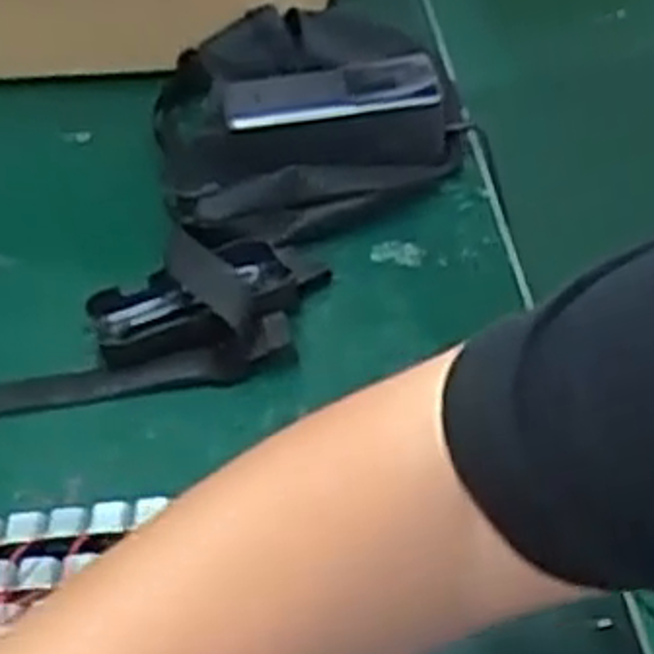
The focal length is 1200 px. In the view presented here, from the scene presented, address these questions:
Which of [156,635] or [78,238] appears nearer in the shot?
[156,635]

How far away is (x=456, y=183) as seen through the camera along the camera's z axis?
755 mm

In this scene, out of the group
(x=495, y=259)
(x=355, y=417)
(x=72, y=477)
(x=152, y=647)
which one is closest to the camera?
(x=152, y=647)

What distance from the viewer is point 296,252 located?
70.7cm

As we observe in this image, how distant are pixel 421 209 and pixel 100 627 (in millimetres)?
433

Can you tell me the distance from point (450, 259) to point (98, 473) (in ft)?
0.790

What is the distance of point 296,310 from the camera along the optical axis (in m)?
0.665

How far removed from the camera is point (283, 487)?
377mm

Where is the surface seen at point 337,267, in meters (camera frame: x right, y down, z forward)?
(0.006, -0.033, 0.699)

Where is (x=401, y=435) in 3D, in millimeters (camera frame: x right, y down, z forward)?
(24, 35, 383)

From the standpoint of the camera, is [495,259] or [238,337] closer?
[238,337]

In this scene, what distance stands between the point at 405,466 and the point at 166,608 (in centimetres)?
8.6

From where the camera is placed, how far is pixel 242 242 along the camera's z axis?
694 millimetres

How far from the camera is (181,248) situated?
64.0cm

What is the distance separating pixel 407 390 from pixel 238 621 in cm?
9.5

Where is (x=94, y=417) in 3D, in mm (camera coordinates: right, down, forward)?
(-120, 47, 624)

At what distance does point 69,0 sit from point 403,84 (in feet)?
0.914

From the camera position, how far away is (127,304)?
66.4cm

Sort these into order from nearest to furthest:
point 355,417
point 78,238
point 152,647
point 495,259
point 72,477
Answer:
point 152,647, point 355,417, point 72,477, point 495,259, point 78,238

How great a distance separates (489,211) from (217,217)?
165 millimetres

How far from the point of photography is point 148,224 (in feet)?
2.513

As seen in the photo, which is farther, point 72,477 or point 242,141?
point 242,141

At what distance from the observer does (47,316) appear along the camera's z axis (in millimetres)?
745
